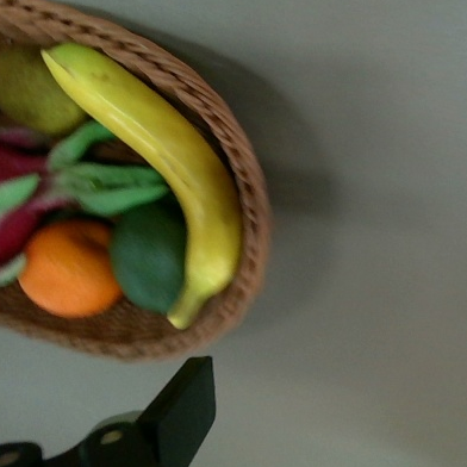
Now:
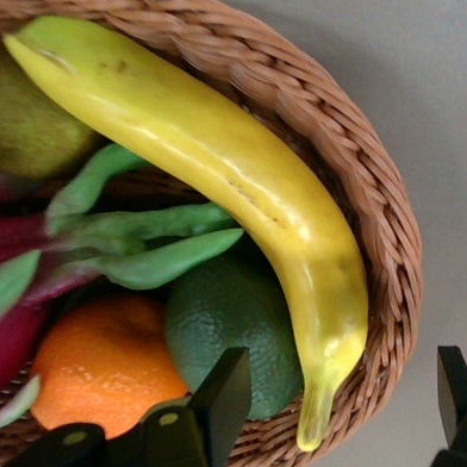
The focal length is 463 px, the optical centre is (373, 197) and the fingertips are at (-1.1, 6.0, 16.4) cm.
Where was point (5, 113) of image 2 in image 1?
[35, 92]
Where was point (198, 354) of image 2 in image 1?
[126, 261]
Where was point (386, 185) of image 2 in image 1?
[249, 173]
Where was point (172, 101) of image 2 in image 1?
[131, 102]
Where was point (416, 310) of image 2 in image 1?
[261, 254]
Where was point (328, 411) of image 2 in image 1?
[198, 308]
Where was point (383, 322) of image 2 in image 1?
[242, 260]
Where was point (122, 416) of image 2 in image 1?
[73, 294]
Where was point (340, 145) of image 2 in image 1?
[223, 144]
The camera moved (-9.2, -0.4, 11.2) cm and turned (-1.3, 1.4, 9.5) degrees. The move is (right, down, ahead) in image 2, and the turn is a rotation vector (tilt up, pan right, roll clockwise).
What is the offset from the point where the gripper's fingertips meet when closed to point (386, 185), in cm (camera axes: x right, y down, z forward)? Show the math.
Same point in image 1: (249, 173)
Lens distortion: small
With the camera's turn undone = (249, 173) rotated by (1.3, -1.4, -9.5) degrees = (234, 184)
Shift in x = 234 - 386 = -152 px
Pixels from centre = 234 - 373 = -139 px
Depth = (focal length · move right - pixels from centre · move ahead) / shift = (463 · (-9.2) - (-139) · 11.2) / (-152) = (-4259.6 - (-1556.8)) / (-152) = -2702.8 / (-152) = 17.8 cm
Right of the camera = (x - centre x) · depth / focal length = (386 - 373) · 17.8 / 463 = 0.5 cm
Down from the camera = (y - centre y) · depth / focal length = (185 - 197) · 17.8 / 463 = -0.5 cm
Offset = (right, down, depth) - fingertips = (0.5, -0.5, 17.8) - (-1.1, 6.0, 16.4) = (1.6, -6.5, 1.4) cm
Would closing now pinch that exact spot? no
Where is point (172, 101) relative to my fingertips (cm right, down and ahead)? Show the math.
Same point in image 1: (131, 102)
Lens distortion: small
With the camera's turn undone = (131, 102) rotated by (1.3, -1.4, -9.5) degrees = (102, 133)
Shift in x = 102 - 172 = -70 px
Pixels from centre = 102 - 373 = -271 px
Depth = (focal length · move right - pixels from centre · move ahead) / shift = (463 · (-9.2) - (-271) · 11.2) / (-70) = (-4259.6 - (-3035.2)) / (-70) = -1224.4 / (-70) = 17.5 cm
Right of the camera = (x - centre x) · depth / focal length = (172 - 373) · 17.5 / 463 = -7.6 cm
Down from the camera = (y - centre y) · depth / focal length = (101 - 197) · 17.5 / 463 = -3.6 cm
Offset = (right, down, depth) - fingertips = (-7.6, -3.6, 17.5) - (-1.1, 6.0, 16.4) = (-6.5, -9.6, 1.1) cm
Would closing now pinch that exact spot? no
